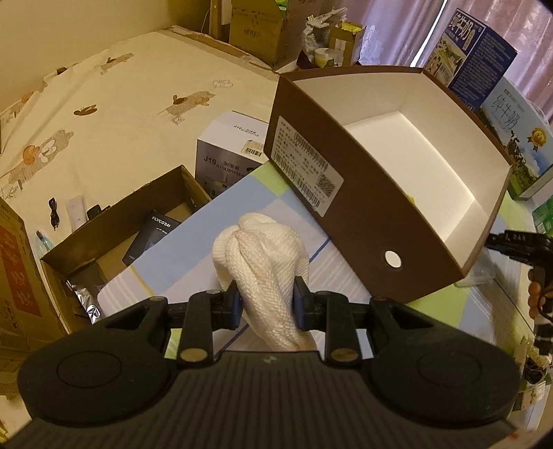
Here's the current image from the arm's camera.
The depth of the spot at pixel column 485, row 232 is 18.3 cm.
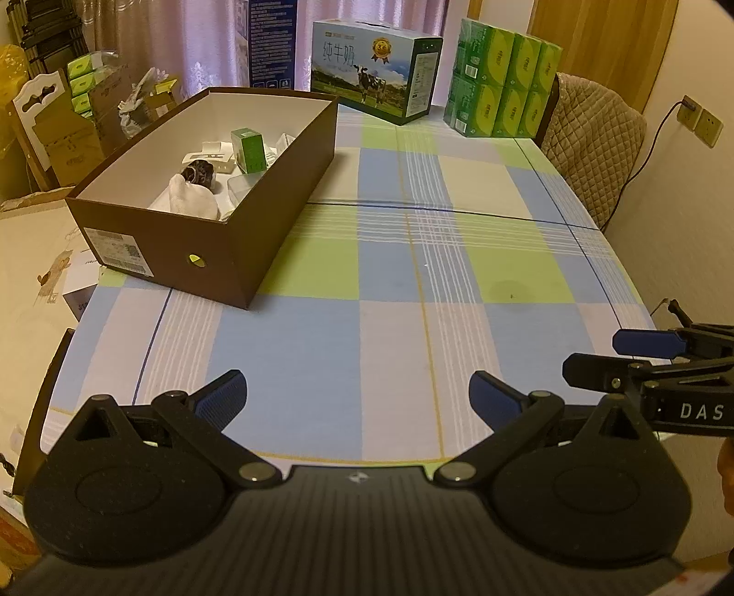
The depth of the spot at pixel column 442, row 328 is 35.7 cm.
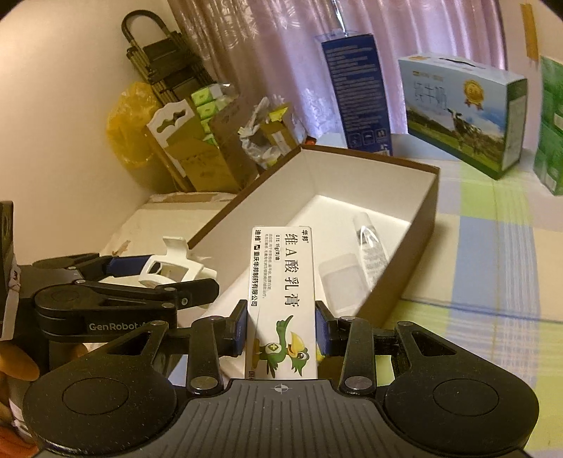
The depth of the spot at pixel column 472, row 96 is 32.7 cm.
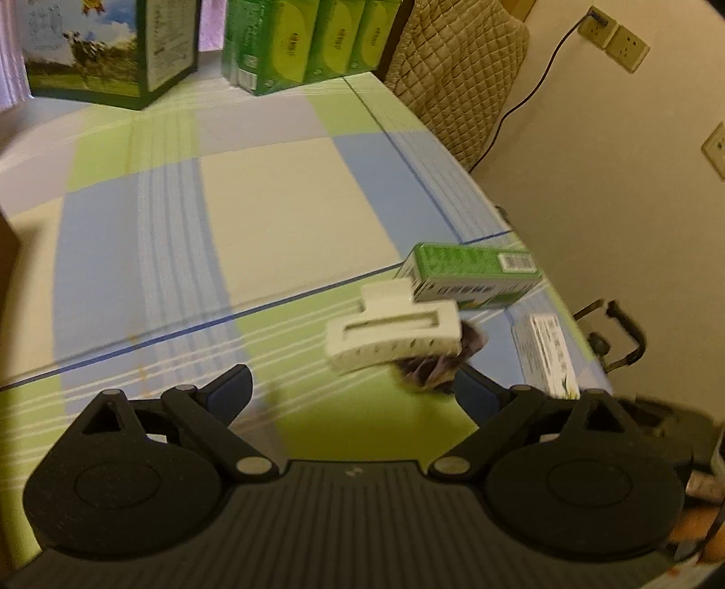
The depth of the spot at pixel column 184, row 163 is 27.9 cm.
